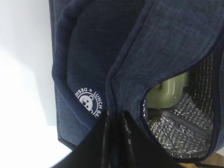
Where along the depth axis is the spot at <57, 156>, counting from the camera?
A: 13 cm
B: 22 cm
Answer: B
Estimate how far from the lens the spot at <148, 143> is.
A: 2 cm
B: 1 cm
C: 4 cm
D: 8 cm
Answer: D
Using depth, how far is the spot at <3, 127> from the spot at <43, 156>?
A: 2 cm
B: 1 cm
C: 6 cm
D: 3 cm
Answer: C
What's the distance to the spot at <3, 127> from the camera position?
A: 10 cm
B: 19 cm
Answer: B
